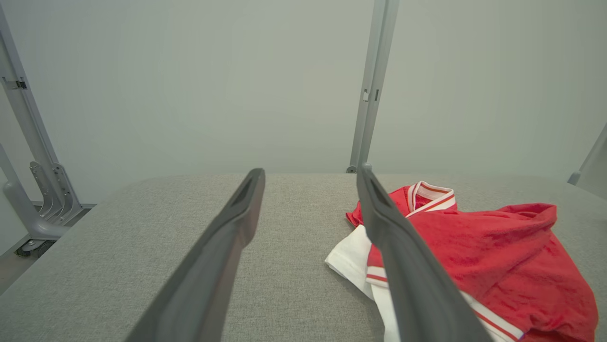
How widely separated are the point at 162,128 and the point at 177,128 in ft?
0.146

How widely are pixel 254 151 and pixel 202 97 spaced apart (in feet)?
0.722

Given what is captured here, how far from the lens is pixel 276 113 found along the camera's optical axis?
71.0 cm

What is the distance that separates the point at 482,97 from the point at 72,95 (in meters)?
1.252

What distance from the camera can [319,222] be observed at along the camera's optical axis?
0.343 m

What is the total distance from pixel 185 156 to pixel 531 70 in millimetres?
1156

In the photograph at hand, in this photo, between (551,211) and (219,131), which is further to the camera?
(219,131)

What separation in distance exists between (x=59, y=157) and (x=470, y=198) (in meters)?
1.133

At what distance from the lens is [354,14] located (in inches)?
24.01

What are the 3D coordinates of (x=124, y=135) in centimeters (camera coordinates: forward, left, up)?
(69.5, 54.7, 8.8)

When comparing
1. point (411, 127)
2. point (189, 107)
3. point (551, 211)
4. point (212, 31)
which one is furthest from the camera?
point (411, 127)

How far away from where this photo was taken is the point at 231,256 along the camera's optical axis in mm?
70

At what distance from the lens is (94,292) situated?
0.235 m

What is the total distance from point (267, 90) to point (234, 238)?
0.655 m

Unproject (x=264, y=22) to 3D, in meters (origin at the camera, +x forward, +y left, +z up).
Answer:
(0.601, 0.100, 0.369)

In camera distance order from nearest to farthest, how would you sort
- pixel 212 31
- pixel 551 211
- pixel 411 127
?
pixel 551 211 → pixel 212 31 → pixel 411 127

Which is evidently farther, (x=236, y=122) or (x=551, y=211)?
(x=236, y=122)

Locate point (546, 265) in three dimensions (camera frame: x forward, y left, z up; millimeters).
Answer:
(223, -248, -104)

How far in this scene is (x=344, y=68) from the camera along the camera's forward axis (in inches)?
26.35

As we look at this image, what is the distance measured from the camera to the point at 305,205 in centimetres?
37.6

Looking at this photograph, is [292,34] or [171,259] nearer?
[171,259]

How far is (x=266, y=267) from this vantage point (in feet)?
0.883

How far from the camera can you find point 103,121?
0.671 metres
